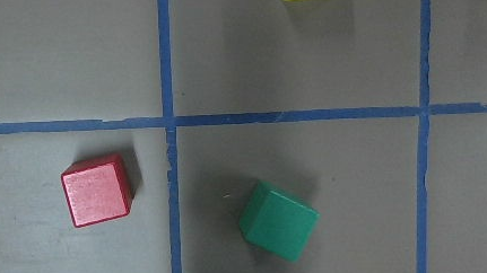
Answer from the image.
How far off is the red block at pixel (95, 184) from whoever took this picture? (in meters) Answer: The red block at pixel (95, 184) sits about 0.439 meters away.
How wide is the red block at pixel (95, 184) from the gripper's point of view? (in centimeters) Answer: Maybe 5.3 centimeters.
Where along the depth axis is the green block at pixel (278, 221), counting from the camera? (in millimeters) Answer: About 447 millimeters.
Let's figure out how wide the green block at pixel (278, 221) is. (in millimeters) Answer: Maybe 59 millimeters.
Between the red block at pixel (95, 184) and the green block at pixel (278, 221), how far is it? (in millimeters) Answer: Best guess: 159 millimeters.
